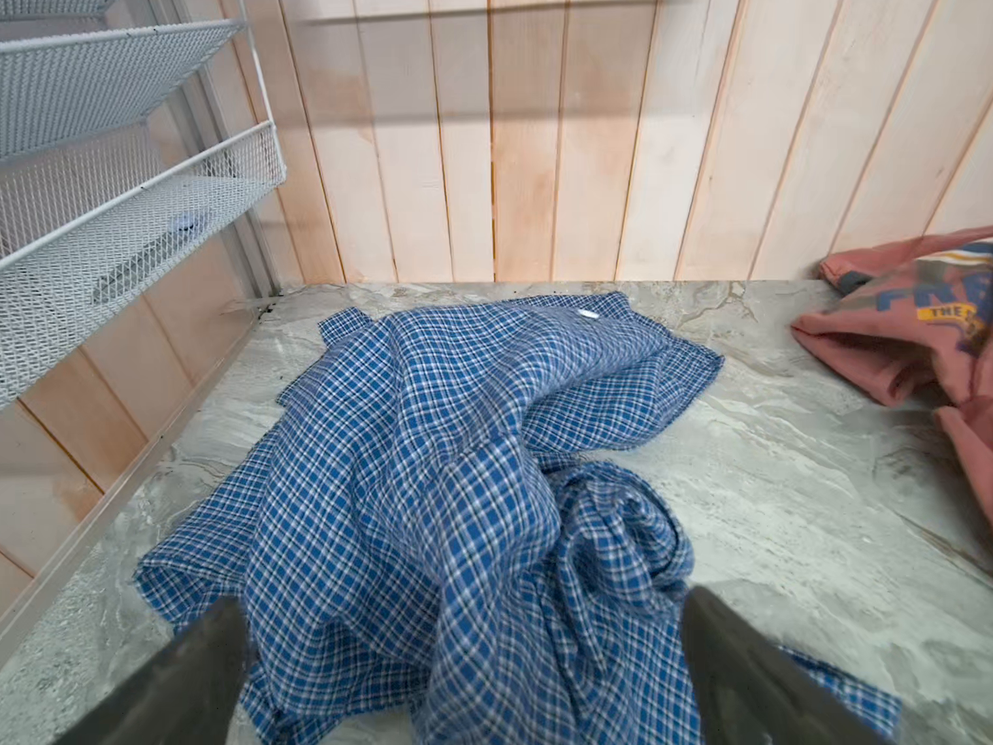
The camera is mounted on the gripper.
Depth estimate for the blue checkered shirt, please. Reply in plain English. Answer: Estimated at 152 mm.
